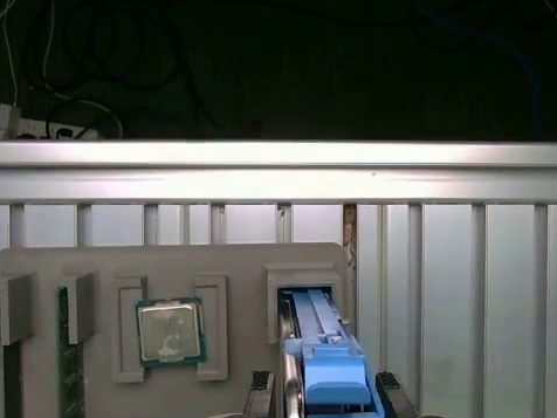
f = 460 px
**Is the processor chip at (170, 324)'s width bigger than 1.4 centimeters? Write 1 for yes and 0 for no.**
1

